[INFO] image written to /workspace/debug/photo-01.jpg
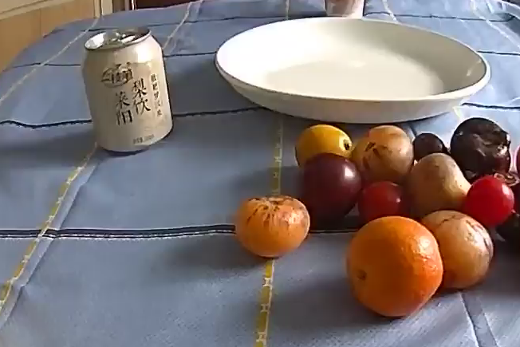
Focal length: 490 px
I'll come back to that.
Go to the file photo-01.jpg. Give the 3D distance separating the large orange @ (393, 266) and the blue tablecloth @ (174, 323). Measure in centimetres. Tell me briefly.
Estimated: 11.1cm.
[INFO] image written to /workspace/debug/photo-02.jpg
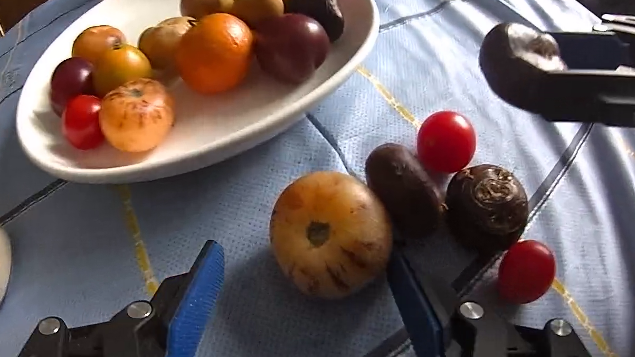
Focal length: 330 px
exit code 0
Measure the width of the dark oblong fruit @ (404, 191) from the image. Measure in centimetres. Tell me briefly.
2.0cm, roughly.
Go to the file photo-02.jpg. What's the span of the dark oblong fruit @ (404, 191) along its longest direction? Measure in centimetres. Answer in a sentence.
It comes to about 4.0cm.
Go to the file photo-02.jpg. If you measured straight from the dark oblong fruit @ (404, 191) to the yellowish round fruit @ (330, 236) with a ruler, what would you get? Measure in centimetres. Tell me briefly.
Around 3.1cm, point to point.
